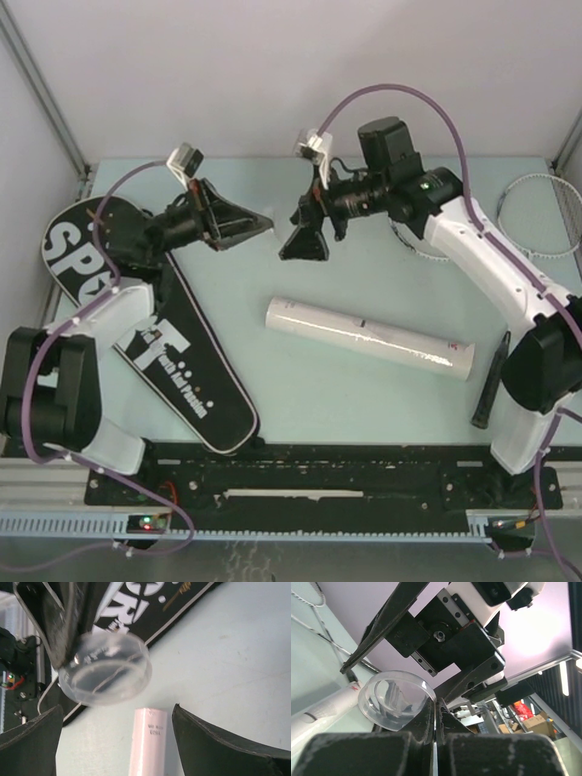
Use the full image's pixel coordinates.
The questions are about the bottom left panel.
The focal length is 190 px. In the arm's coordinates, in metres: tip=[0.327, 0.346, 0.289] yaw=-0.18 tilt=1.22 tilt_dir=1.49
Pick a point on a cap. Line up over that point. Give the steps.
Cap: at (107, 668)
Going straight down, the gripper lands at: (117, 710)
Gap right in the image: about 0.007 m (measured in the arm's xy plane; from this camera angle, the point appears left of the landing spot)
Gap up in the image: about 0.014 m
Image right, in the arm's axes = (cos(yaw), sin(yaw)) = (cos(-0.18), sin(-0.18)) = (0.984, -0.179)
Image up, in the arm's axes = (-sin(yaw), cos(yaw)) = (0.179, 0.984)
Move = gap right * image right + gap up * image up = 0.007 * (0.984, -0.179) + 0.014 * (0.179, 0.984) = (0.009, 0.013) m
Target = tip + move = (0.327, 0.346) + (0.009, 0.013) = (0.336, 0.359) m
Distance to move = sqrt(0.009^2 + 0.013^2) = 0.016 m
Lined up before moving (within 0.02 m)? 0.016 < 0.02, so yes
